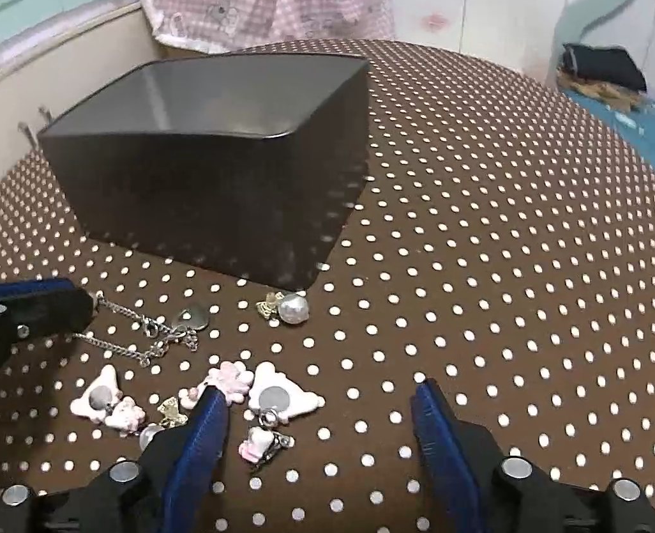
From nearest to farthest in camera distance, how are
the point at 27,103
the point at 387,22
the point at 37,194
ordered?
the point at 37,194, the point at 27,103, the point at 387,22

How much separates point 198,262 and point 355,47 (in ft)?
1.218

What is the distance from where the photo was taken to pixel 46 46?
0.654 meters

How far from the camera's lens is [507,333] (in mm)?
141

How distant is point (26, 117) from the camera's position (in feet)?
2.158

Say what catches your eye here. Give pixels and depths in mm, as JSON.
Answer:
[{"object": "dark tin box", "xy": [222, 206], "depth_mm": 142}, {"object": "pearl earring", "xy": [289, 307], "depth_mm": 146}, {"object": "heart tag", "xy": [193, 317], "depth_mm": 154}]

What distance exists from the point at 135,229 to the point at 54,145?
0.199 ft

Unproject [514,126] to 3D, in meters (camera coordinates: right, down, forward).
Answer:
(0.142, -0.109, 0.265)

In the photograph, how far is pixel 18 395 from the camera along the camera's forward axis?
12.8 centimetres

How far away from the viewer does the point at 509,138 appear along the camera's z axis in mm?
251

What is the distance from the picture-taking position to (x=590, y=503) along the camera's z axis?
0.191 feet

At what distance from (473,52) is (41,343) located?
1732 mm

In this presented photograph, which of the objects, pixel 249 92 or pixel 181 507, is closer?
pixel 181 507

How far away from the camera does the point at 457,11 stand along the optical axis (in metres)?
1.299

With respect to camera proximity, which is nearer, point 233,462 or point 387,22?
point 233,462

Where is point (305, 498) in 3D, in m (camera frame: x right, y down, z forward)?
(-0.006, 0.069, 0.104)

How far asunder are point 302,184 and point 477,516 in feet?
0.360

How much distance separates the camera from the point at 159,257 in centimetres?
18.1
